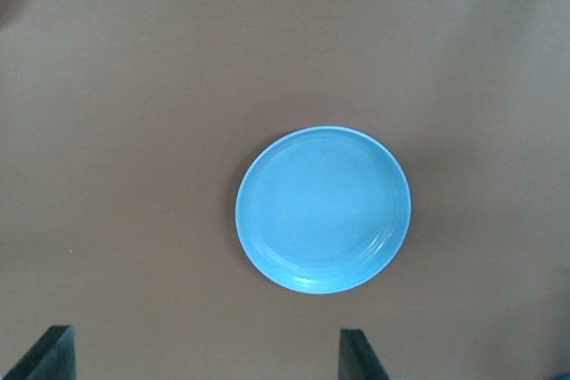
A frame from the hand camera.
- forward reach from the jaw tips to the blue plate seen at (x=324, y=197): 36.4 cm.
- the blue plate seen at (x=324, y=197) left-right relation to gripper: Right.
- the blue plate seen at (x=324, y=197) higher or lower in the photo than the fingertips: Higher.
